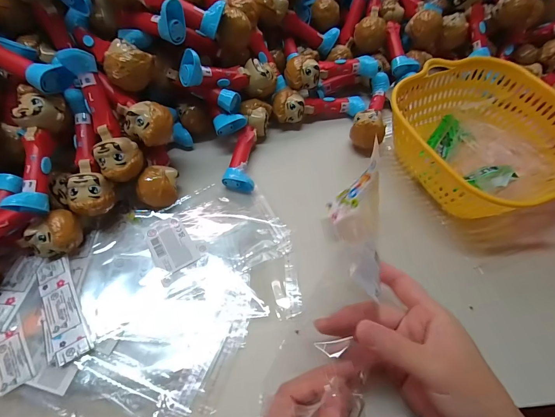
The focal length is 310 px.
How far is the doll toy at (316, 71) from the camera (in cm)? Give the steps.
Endpoints: (284, 72), (377, 72)
Real size ≈ 12.4 cm
Size in the image = 377 − 284 = 93 px
Depth = focal length × real size ÷ size in the image = 310 × 12.4 ÷ 93 = 41.3 cm
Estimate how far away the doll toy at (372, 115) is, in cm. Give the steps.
Endpoints: (385, 73), (361, 152)
Real size ≈ 11.1 cm
Size in the image = √((385 − 361)² + (152 − 73)²) = 83 px
Depth = focal length × real size ÷ size in the image = 310 × 11.1 ÷ 83 = 41.5 cm
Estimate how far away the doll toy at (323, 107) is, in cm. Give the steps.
Endpoints: (273, 100), (367, 107)
Real size ≈ 12.9 cm
Size in the image = √((367 − 273)² + (107 − 100)²) = 94 px
Depth = focal length × real size ÷ size in the image = 310 × 12.9 ÷ 94 = 42.5 cm
